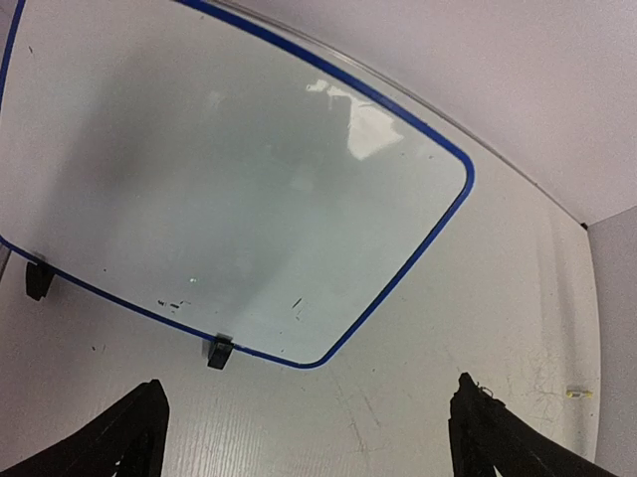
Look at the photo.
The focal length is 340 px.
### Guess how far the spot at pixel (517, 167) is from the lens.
Close to 66.2 cm.

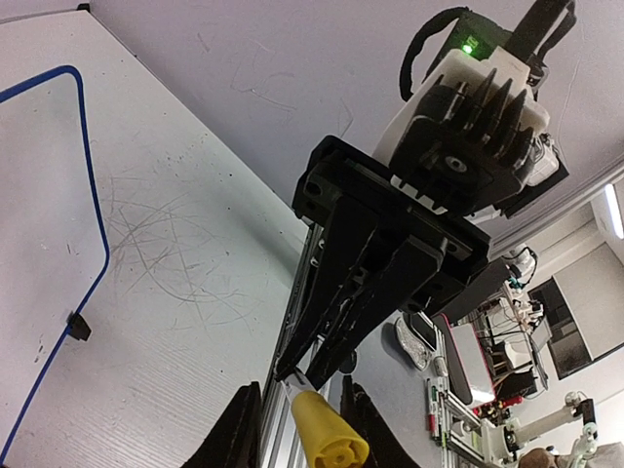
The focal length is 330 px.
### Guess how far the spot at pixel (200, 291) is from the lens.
Close to 41.6 cm.

